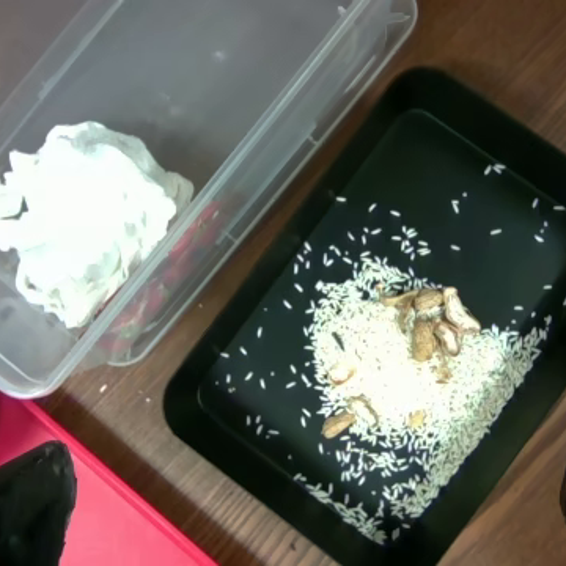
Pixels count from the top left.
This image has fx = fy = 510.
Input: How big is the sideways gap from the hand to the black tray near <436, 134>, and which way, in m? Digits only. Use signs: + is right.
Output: 0.077
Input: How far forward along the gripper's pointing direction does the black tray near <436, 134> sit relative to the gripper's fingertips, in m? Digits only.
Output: 0.276
